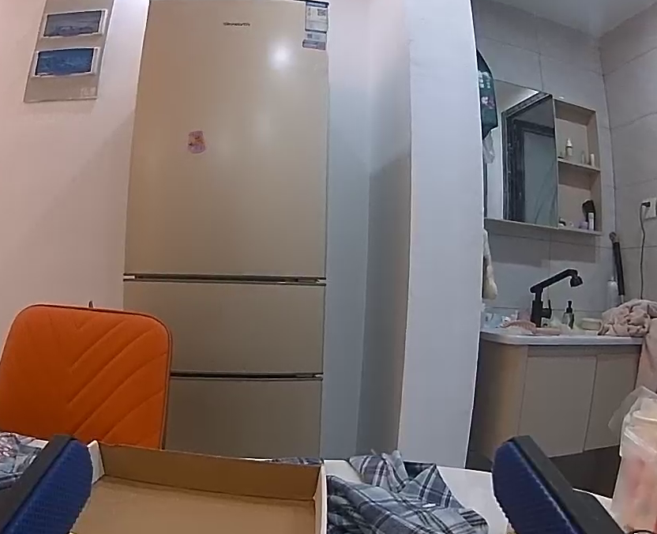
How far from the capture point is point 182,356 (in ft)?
3.816

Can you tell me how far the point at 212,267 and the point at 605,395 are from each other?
137.8cm

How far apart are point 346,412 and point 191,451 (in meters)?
0.743

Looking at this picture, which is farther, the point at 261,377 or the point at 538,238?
the point at 538,238

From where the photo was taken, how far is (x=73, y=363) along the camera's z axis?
652 mm

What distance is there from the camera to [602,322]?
66.85 inches

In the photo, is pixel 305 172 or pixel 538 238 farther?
pixel 538 238

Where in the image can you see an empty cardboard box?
[207,513]

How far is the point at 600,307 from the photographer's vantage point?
6.359ft

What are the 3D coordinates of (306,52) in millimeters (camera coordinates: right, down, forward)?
(-52, -596, 1255)

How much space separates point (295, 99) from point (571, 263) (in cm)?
141.3

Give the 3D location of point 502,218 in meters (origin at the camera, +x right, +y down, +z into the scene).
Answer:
(0.702, -0.200, 1.862)

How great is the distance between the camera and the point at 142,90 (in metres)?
1.169

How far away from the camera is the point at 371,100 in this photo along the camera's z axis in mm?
1783

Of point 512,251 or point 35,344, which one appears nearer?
point 35,344

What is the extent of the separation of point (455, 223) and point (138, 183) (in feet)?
2.912

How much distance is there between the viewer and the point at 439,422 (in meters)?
1.362

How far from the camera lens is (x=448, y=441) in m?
1.365
